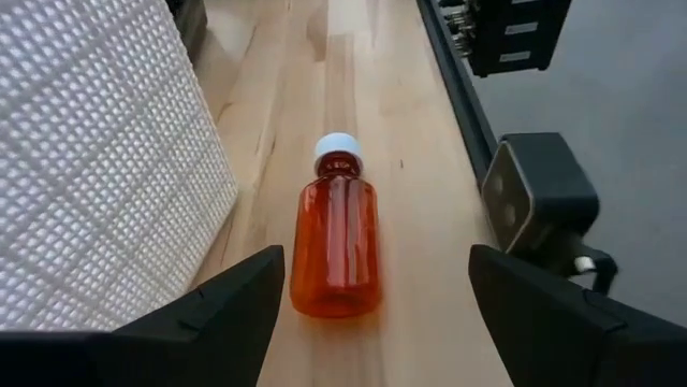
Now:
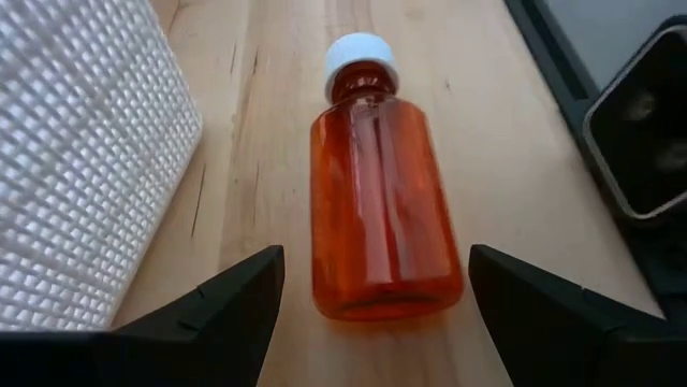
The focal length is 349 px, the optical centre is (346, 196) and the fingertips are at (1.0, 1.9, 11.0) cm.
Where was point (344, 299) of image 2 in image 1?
[310, 296]
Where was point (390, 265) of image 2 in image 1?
[343, 277]
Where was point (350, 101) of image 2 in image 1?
[328, 177]
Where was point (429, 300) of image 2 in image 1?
[363, 303]
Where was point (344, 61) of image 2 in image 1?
[326, 151]
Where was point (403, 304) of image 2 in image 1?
[347, 304]
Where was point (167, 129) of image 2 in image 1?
[216, 195]
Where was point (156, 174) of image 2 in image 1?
[207, 224]
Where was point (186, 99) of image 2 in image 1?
[229, 176]
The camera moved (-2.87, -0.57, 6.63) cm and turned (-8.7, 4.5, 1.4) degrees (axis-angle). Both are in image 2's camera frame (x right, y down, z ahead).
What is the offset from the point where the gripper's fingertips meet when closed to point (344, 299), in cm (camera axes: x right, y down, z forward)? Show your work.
Same point in image 1: (310, 296)
Lens distortion: small
Corrected for the turn = (310, 296) rotated by (8.7, -4.5, -1.4) degrees = (285, 243)
Parallax in x = 285 − 344 = -59 px
Pixels from centre = 285 − 346 = -61 px
Depth = (focal length × move right − pixels from centre × move ahead) / parallax = (349 × (-2.87) − (-61) × 6.63) / (-59) = (-1001.63 − (-404.43)) / (-59) = -597.2 / (-59) = 10.1 cm
Right of the camera = (x − centre x) × depth / focal length = (344 − 346) × 10.1 / 349 = -0.1 cm
Down from the camera = (y − centre y) × depth / focal length = (299 − 196) × 10.1 / 349 = 3.0 cm
Offset = (right, down, depth) − fingertips = (-0.1, 3.0, 10.1) − (1.0, 1.9, 11.0) = (-1.1, 1.1, -0.9) cm
Is that point where the fingertips would close? yes
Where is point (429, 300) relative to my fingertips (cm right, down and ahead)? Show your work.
Same point in image 1: (363, 303)
Lens distortion: small
Corrected for the turn = (363, 303) rotated by (8.7, -4.5, -1.4) degrees = (337, 247)
Parallax in x = 337 − 429 = -92 px
Pixels from centre = 337 − 346 = -9 px
Depth = (focal length × move right − pixels from centre × move ahead) / parallax = (349 × (-2.87) − (-9) × 6.63) / (-92) = (-1001.63 − (-59.67)) / (-92) = -941.96 / (-92) = 10.2 cm
Right of the camera = (x − centre x) × depth / focal length = (429 − 346) × 10.2 / 349 = 2.4 cm
Down from the camera = (y − centre y) × depth / focal length = (300 − 196) × 10.2 / 349 = 3.0 cm
Offset = (right, down, depth) − fingertips = (2.4, 3.0, 10.2) − (1.0, 1.9, 11.0) = (1.4, 1.1, -0.8) cm
Is that point where the fingertips would close? yes
